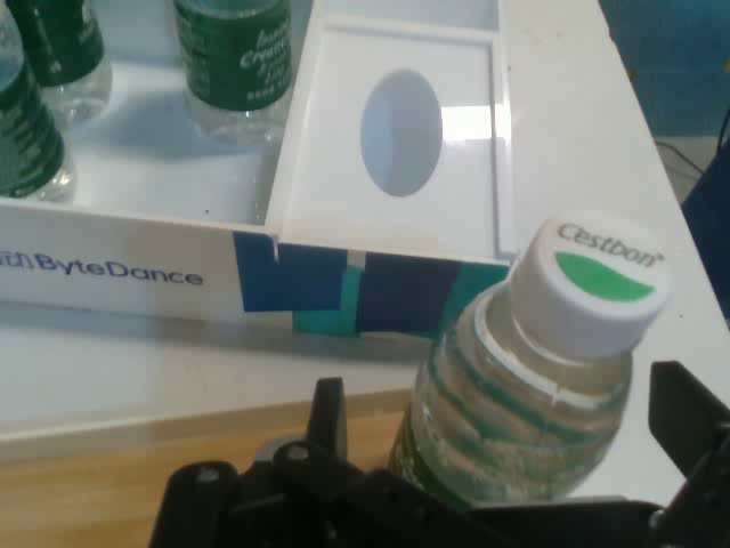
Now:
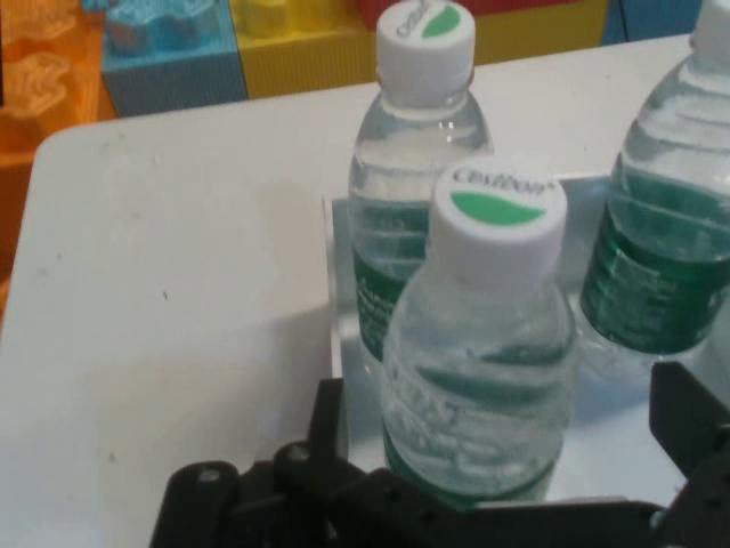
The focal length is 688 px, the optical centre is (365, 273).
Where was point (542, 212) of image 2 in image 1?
moved
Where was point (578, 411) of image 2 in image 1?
[169, 152]
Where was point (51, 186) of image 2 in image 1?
out of view
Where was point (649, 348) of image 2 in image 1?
[214, 103]
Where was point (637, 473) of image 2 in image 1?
[184, 198]
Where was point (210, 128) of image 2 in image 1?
out of view
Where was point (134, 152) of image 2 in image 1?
out of view
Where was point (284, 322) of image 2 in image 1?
out of view
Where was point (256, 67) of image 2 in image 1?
out of view
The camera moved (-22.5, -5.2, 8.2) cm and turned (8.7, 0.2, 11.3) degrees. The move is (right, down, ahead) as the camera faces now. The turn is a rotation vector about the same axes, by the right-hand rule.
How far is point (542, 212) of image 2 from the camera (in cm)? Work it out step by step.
Match in image 1: it moved, so can't triangulate
Estimated depth: about 15.5 cm
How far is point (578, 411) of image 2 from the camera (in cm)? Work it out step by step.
Match in image 1: (169, 152)
Lens distortion: small
Without the rotation = (169, 152) rotated by (-8.7, -0.2, -11.3) degrees = (159, 297)
Parallax in x = 159 - 578 = -419 px
Pixels from centre = 159 - 365 = -206 px
Depth = (focal length * move right - pixels from centre * move ahead) / parallax = (688 * (-22.5) - (-206) * 8.2) / (-419) = (-15480 - (-1689.2)) / (-419) = -13790.8 / (-419) = 32.9 cm
